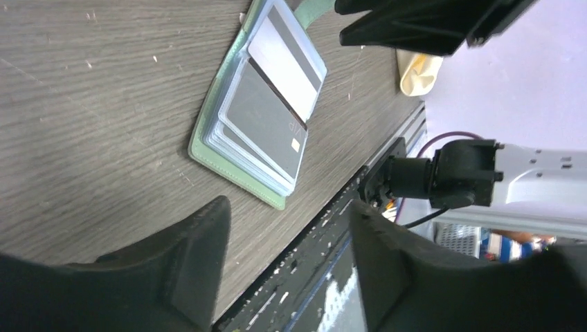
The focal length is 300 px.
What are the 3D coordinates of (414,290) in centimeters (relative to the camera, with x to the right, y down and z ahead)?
(2.8, 2.9, 6.9)

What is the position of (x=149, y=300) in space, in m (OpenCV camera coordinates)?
(-0.032, 0.030, 0.066)

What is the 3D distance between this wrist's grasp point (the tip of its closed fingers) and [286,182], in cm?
9.1

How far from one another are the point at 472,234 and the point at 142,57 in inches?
33.34

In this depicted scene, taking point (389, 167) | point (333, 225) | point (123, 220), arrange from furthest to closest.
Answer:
1. point (389, 167)
2. point (333, 225)
3. point (123, 220)

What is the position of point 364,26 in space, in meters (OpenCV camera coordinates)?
(0.047, -0.094, 0.197)

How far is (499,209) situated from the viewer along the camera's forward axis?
2.249ft

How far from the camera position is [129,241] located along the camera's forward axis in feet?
0.512

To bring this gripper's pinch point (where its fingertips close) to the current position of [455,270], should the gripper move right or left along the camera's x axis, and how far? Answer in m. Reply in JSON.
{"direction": "right", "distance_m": 0.031}

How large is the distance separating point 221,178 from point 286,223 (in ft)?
0.290

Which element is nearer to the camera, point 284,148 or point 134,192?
point 134,192

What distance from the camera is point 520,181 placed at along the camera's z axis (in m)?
0.346

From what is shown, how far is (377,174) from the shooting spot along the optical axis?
428 mm

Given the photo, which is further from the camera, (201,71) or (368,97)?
(368,97)

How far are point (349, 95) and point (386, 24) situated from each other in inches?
6.75

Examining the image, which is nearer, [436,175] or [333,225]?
[333,225]

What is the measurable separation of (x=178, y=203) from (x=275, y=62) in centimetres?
12.6

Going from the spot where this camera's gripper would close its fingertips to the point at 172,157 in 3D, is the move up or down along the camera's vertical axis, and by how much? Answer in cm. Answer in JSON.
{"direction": "up", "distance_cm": 2.4}

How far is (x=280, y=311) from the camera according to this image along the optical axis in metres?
0.266

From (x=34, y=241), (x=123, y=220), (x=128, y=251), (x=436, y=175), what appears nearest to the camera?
(x=128, y=251)

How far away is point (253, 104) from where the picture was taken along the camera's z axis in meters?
0.206

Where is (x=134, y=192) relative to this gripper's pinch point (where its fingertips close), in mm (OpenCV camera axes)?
(-82, -5, 8)

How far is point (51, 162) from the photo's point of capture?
0.128m

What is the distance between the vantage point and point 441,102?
67.3cm

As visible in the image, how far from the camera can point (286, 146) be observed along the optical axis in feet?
0.781

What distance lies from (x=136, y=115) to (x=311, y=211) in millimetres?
193

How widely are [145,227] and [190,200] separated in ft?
0.102
